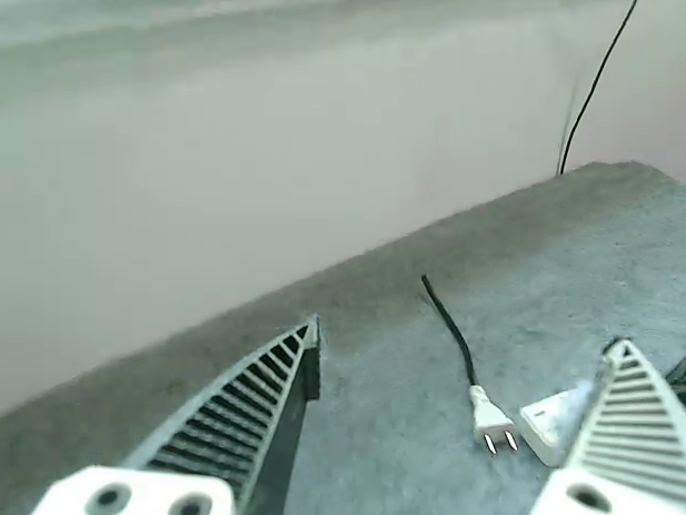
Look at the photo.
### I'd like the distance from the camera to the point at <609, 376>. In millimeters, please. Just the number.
96

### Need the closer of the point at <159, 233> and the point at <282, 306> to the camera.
point at <282, 306>

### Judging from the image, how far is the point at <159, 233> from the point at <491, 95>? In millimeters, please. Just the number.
376

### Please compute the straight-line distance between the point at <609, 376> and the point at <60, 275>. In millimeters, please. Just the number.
386

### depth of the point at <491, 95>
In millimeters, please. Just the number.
548

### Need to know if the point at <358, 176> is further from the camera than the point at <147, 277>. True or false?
True

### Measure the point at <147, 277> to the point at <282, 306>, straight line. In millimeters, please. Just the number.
145

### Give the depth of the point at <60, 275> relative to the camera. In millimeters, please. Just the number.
379

